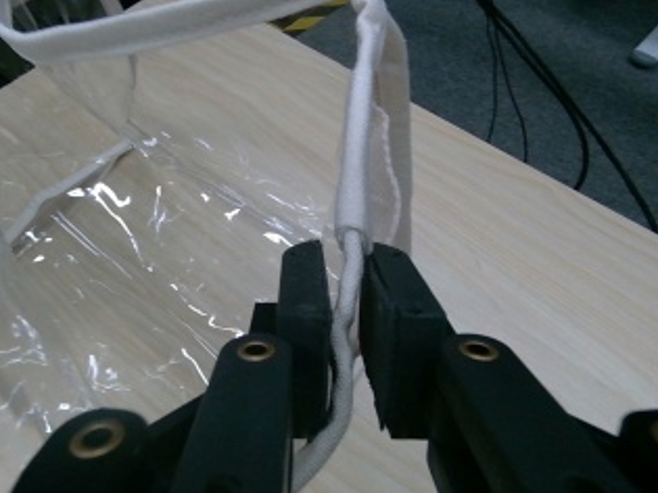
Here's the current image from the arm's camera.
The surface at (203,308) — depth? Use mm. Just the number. 289
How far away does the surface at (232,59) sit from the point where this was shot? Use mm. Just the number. 403
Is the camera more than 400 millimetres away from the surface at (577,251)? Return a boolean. false
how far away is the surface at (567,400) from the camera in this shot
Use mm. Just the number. 269
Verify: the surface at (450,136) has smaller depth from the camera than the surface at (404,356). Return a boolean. false
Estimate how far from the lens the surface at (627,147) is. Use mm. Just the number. 1205
